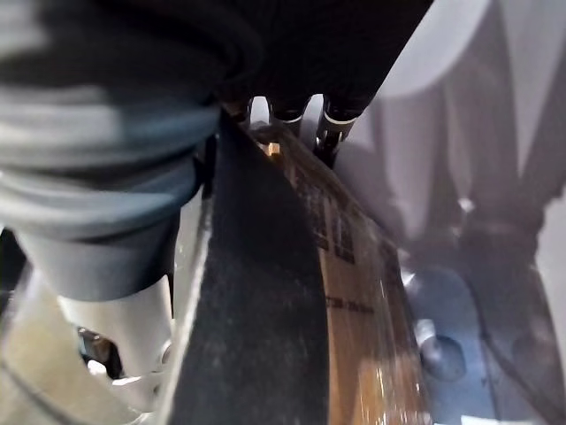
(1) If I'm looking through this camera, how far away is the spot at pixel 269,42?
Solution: 6.4 centimeters
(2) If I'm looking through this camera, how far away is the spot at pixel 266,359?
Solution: 5.7 centimeters
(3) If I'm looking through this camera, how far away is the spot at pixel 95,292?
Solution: 6.3 centimeters
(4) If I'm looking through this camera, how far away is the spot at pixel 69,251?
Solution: 5.6 centimeters
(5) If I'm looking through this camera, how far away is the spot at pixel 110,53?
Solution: 4.0 centimeters
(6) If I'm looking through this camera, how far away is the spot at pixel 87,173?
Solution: 4.8 centimeters
